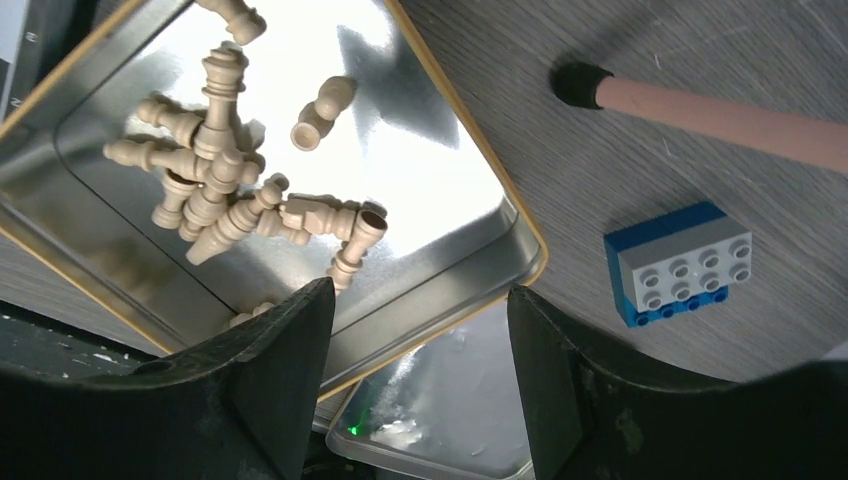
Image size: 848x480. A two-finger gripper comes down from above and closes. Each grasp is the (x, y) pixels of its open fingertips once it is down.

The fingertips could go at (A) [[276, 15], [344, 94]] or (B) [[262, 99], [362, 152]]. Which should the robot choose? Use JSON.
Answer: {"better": "B", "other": "finger_hits_object"}

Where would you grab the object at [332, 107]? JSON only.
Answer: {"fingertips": [[293, 83], [354, 138]]}

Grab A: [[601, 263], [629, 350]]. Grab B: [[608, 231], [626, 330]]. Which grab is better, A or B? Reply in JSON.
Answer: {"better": "B", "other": "finger_hits_object"}

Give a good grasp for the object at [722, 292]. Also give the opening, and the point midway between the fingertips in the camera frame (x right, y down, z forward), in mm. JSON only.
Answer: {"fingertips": [[598, 275], [737, 215]], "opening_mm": 85, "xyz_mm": [142, 3, 256]}

